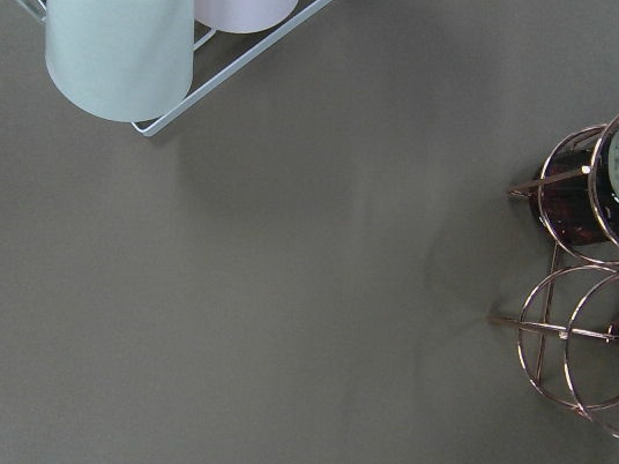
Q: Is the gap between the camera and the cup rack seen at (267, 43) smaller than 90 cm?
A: Yes
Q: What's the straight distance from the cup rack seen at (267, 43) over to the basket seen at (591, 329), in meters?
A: 0.306 m
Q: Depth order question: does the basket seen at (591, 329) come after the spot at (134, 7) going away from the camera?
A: Yes
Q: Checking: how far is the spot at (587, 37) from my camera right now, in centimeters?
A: 38.7 cm
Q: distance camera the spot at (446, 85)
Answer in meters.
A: 0.385 m
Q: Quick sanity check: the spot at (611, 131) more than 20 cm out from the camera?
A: Yes
